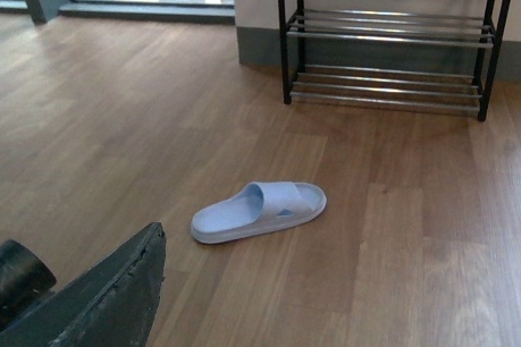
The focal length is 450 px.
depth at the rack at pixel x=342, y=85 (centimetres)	129.2
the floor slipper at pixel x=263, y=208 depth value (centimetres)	79.1
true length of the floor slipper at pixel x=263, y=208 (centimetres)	24.7
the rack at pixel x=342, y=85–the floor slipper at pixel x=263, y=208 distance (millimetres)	593
